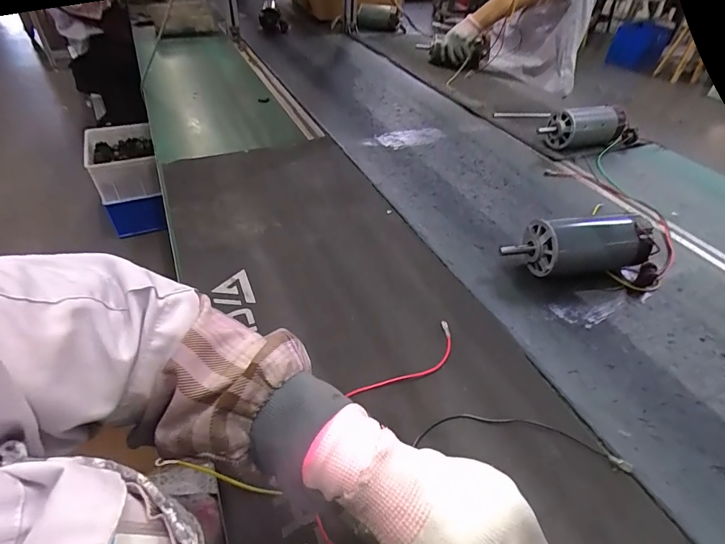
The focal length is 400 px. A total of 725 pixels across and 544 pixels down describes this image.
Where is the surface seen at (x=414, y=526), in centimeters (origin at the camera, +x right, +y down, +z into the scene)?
(2.6, 12.6, 19.9)

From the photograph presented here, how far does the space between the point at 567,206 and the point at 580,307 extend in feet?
0.876

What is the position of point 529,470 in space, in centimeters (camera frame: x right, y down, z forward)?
(15.3, 18.1, 36.8)

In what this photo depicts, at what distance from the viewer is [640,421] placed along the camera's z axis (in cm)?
42.2

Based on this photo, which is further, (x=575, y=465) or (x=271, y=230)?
(x=271, y=230)

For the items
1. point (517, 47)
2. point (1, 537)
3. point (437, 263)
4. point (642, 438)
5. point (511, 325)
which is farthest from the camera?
point (517, 47)

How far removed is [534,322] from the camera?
1.696 feet

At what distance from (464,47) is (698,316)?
110.7cm

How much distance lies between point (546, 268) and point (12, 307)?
1.827 feet

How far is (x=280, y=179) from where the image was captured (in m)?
0.678

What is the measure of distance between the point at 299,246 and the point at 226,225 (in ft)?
0.408

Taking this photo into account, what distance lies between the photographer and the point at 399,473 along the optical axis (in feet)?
0.693

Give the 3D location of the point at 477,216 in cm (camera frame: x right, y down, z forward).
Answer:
(19.9, -9.5, 69.7)

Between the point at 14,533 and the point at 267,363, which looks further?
the point at 267,363

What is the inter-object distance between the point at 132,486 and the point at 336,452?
0.319 feet

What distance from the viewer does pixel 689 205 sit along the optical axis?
772mm

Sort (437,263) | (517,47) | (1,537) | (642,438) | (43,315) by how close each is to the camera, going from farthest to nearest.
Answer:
1. (517,47)
2. (437,263)
3. (642,438)
4. (43,315)
5. (1,537)

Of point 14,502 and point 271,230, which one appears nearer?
point 14,502

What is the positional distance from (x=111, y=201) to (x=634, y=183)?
1888 millimetres

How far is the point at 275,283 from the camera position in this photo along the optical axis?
0.592m

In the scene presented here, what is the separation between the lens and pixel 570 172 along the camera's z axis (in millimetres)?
819

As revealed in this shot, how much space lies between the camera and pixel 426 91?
1215mm

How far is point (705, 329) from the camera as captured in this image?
1.741 ft
